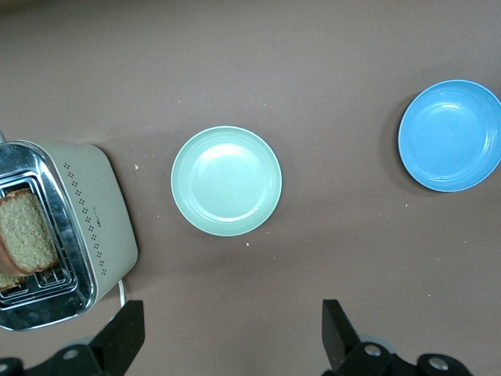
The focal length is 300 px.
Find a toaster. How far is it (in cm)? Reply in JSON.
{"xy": [90, 227], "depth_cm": 42.9}
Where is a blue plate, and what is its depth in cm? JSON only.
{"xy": [452, 135], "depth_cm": 55.0}
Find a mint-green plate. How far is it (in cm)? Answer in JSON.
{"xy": [226, 180], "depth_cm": 56.3}
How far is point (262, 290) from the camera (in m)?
0.598
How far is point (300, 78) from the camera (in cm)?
54.7
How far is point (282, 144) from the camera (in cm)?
56.2
